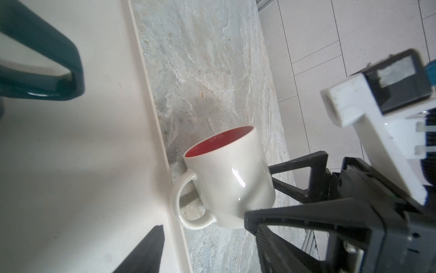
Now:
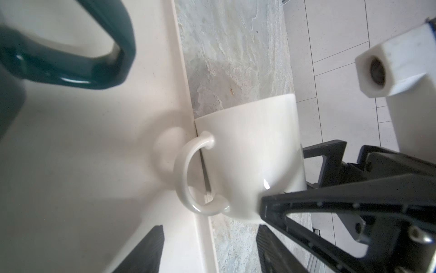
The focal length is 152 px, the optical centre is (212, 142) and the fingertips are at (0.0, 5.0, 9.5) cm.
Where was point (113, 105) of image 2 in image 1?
[82, 113]
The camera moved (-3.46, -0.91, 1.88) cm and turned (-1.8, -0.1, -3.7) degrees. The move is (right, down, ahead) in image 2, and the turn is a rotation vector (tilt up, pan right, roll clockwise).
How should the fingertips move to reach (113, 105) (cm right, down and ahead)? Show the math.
In image 1: (82, 113)
Lens distortion: small
Corrected for the turn = (82, 113) rotated by (1.8, 0.1, 3.7) degrees = (84, 100)
Shift in x = 84 - 113 = -29 px
Pixels from centre = 84 - 212 = -128 px
Depth = (focal length × move right - pixels from centre × move ahead) / shift = (152 × (-3.46) - (-128) × 1.88) / (-29) = (-525.92 - (-240.64)) / (-29) = -285.28 / (-29) = 9.8 cm
Right of the camera = (x - centre x) × depth / focal length = (113 - 212) × 9.8 / 152 = -6.4 cm
Down from the camera = (y - centre y) × depth / focal length = (105 - 142) × 9.8 / 152 = -2.4 cm
Offset = (right, down, depth) - fingertips = (-6.4, -2.4, 9.8) - (0.0, 5.0, 9.5) = (-6.4, -7.4, 0.3) cm
Between the fingers? no
